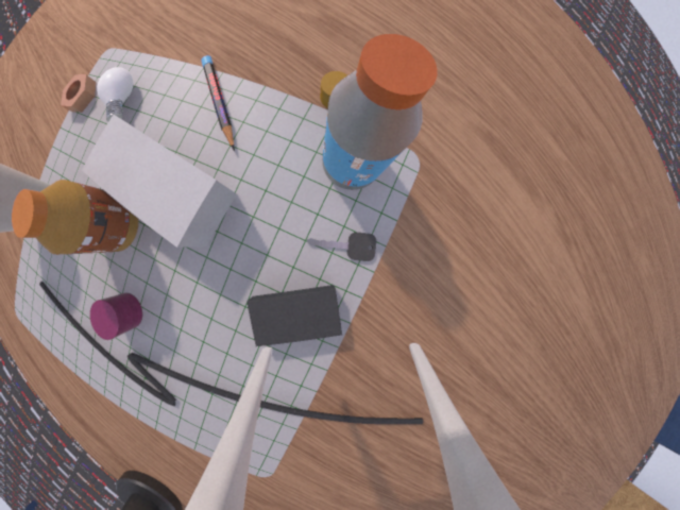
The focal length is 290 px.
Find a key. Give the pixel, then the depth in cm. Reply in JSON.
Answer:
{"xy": [353, 245], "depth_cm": 22.9}

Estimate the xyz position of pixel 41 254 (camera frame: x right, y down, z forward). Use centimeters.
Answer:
(-33.3, -0.1, 20.1)

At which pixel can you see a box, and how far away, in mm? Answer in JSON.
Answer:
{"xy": [294, 316], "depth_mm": 207}

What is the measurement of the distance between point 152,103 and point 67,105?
11.4 centimetres

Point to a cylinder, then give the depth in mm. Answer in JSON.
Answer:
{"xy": [328, 85], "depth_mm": 202}

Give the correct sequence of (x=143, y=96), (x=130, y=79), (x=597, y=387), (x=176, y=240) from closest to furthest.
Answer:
(x=176, y=240) < (x=130, y=79) < (x=143, y=96) < (x=597, y=387)

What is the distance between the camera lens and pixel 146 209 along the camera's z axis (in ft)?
0.536

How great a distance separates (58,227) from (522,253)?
382mm

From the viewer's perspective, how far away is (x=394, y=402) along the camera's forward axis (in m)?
0.242

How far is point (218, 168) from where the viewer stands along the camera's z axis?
0.220 meters

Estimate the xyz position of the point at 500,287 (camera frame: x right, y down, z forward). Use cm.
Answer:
(15.4, 3.1, 24.7)

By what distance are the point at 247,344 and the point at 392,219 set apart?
0.160 m

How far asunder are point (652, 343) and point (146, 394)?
30.61 inches

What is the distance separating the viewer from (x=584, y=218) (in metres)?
0.258

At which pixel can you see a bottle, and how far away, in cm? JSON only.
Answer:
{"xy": [376, 109], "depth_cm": 10.8}

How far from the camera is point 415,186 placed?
23.6cm

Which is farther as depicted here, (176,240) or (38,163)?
(38,163)

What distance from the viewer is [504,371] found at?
9.93 inches

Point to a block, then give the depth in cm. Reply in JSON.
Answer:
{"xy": [157, 185], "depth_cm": 16.4}

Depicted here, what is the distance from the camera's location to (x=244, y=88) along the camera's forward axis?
0.219 metres

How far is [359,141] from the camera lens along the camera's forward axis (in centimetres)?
12.9

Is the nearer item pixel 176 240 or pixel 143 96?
pixel 176 240
